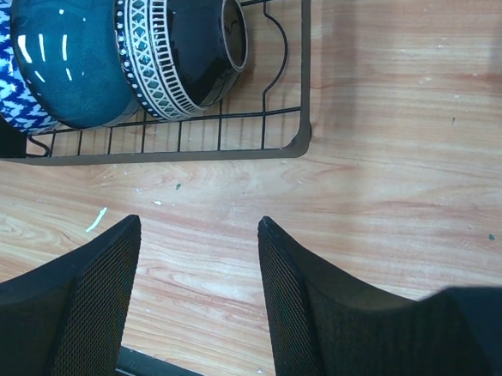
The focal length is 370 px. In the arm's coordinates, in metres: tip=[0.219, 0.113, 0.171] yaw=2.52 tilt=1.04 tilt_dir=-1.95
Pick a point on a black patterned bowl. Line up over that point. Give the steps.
Black patterned bowl: at (179, 15)
Going straight down, the gripper lands at: (283, 223)
Error right in the image ~ -0.035 m
Error up in the image ~ 0.125 m
Image right, in the arm's axes = (cos(yaw), sin(yaw)) = (cos(2.52), sin(2.52)) = (-0.813, 0.582)
Image up, in the arm's axes = (-sin(yaw), cos(yaw)) = (-0.582, -0.813)
Move = error right * image right + error up * image up = -0.035 * (-0.813, 0.582) + 0.125 * (-0.582, -0.813) = (-0.044, -0.122) m
New position = tip + move = (0.219, 0.113) + (-0.044, -0.122) = (0.175, -0.009) m
Length of the move = sqrt((-0.044)**2 + (-0.122)**2) = 0.130 m
Lined up before the move (within 0.02 m)? 0.130 >= 0.02, so no
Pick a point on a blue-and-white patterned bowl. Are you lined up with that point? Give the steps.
Blue-and-white patterned bowl: at (20, 109)
Going straight down, the gripper lands at: (283, 223)
Error right in the image ~ -0.183 m
Error up in the image ~ 0.088 m
Image right, in the arm's axes = (cos(yaw), sin(yaw)) = (cos(2.52), sin(2.52)) = (-0.813, 0.582)
Image up, in the arm's axes = (-sin(yaw), cos(yaw)) = (-0.582, -0.813)
Move = error right * image right + error up * image up = -0.183 * (-0.813, 0.582) + 0.088 * (-0.582, -0.813) = (0.098, -0.178) m
New position = tip + move = (0.219, 0.113) + (0.098, -0.178) = (0.317, -0.065) m
Length of the move = sqrt(0.098**2 + (-0.178)**2) = 0.203 m
Lined up (within 0.02 m)? 0.203 >= 0.02, so no
